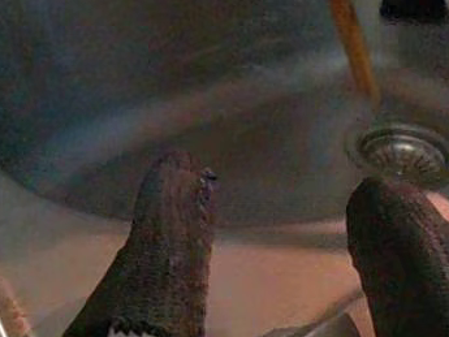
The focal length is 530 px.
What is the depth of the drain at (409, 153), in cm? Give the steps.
Real size ≈ 9.5 cm
Opposite edges: (349, 136), (448, 164)
Size in the image = √((448 − 349)² + (164 − 136)²) = 103 px
Depth = focal length × real size ÷ size in the image = 530 × 9.5 ÷ 103 = 48.9 cm
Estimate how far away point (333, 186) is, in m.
0.45
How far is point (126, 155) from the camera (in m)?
0.46
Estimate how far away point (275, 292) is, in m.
0.11
